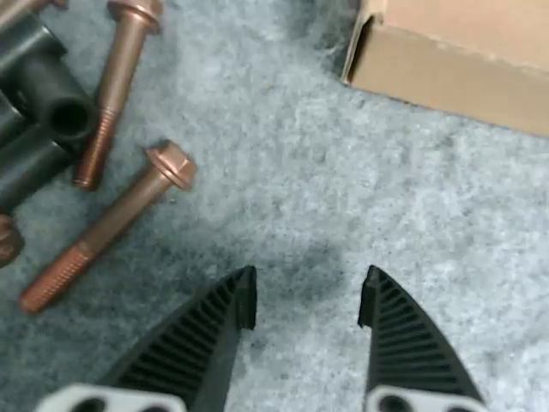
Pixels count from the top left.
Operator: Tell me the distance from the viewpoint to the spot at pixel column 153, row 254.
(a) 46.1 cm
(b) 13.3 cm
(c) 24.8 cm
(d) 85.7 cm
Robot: (b) 13.3 cm
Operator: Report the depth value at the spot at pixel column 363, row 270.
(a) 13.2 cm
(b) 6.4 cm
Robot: (a) 13.2 cm
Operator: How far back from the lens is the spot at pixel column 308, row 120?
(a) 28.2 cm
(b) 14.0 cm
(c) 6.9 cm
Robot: (b) 14.0 cm
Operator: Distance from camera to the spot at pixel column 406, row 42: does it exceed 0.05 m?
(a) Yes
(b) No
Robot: (a) Yes
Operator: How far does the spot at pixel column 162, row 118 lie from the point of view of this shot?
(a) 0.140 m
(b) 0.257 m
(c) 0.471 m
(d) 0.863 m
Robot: (a) 0.140 m
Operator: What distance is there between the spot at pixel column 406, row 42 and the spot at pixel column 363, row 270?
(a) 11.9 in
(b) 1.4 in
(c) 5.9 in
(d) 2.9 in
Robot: (d) 2.9 in
